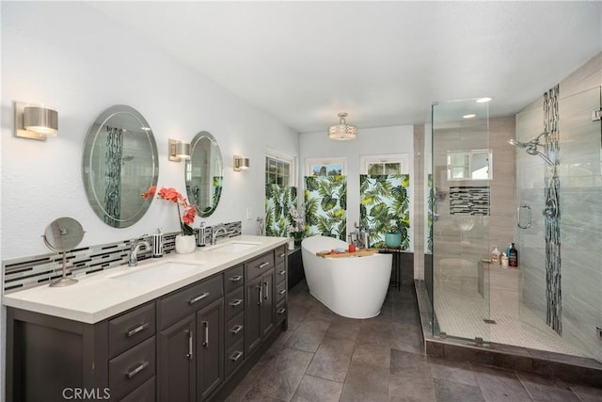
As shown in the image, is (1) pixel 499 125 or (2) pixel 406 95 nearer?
(2) pixel 406 95

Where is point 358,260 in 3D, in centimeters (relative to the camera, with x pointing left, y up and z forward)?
(-63, -65, 308)

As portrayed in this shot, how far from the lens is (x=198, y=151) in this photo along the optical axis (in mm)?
2576

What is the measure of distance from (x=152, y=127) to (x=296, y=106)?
1.88 meters

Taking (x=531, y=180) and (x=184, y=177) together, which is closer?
(x=184, y=177)

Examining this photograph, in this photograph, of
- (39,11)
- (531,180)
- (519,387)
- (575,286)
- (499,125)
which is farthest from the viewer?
(499,125)

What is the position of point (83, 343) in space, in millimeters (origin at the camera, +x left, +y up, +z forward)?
(854, -557, 1107)

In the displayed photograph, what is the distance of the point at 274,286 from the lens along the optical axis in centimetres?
264

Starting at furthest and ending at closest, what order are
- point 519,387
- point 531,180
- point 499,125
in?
point 499,125
point 531,180
point 519,387

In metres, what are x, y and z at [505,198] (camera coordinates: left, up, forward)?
(-2.90, 0.04, 4.00)

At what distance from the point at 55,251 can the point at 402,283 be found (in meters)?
4.23

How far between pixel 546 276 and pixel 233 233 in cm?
340

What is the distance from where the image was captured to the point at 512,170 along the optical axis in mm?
3963

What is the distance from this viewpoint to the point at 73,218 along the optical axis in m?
1.57

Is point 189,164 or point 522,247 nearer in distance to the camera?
point 189,164

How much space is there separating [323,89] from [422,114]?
5.61 feet

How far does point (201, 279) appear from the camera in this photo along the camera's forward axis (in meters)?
1.69

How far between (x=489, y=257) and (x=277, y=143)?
305 cm

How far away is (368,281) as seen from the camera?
312 centimetres

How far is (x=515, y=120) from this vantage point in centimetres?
389

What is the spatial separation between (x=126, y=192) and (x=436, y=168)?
2.91 meters

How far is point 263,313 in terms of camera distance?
2428mm

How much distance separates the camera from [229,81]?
9.03ft
